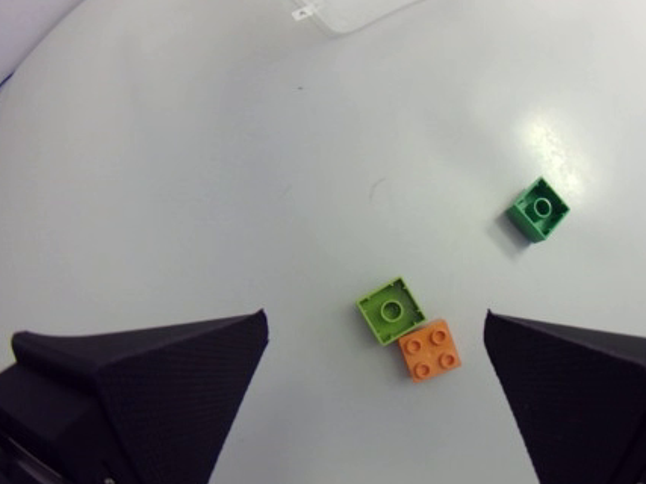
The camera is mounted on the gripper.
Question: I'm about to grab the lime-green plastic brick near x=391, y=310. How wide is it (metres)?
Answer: Around 0.030 m, I'd say.

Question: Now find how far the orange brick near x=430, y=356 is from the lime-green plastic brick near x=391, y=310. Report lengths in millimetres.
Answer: Best guess: 37 mm.

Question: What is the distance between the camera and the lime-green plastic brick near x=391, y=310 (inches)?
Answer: Close to 8.0 in.

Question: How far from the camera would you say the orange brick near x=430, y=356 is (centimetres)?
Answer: It's roughly 19.6 cm from the lens.

